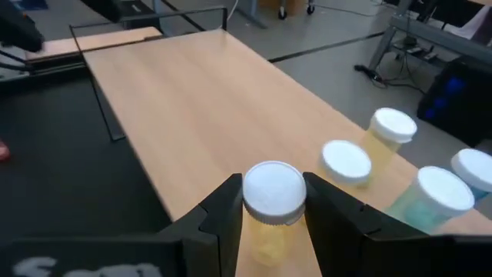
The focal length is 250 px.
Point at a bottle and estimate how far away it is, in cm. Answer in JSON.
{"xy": [274, 185], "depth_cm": 10.1}
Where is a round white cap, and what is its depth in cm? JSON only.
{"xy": [395, 126], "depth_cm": 15.7}
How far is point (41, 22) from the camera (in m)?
2.451
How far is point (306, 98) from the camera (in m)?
0.275
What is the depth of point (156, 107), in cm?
23.9
